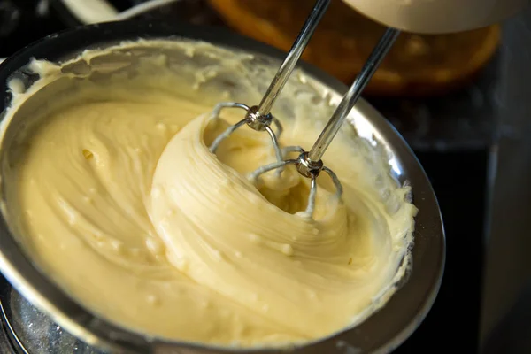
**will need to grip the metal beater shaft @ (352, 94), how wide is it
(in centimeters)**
0.6 centimeters.

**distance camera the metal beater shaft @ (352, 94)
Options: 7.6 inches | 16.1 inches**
16.1 inches

